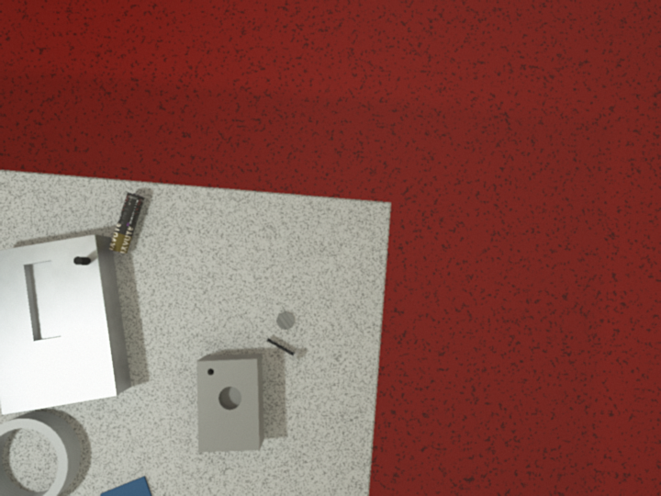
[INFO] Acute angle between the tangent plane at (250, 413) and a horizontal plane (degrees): 0
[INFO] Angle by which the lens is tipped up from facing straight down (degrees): 3
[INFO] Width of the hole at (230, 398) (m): 0.024
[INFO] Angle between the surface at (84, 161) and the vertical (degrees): 90
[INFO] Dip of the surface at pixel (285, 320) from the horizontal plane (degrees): 0
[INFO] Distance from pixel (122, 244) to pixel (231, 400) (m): 0.203
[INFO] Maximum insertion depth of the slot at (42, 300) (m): 0.009
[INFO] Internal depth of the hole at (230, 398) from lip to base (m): 0.011
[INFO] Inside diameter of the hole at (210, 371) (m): 0.007
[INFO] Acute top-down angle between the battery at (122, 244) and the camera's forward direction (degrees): 14
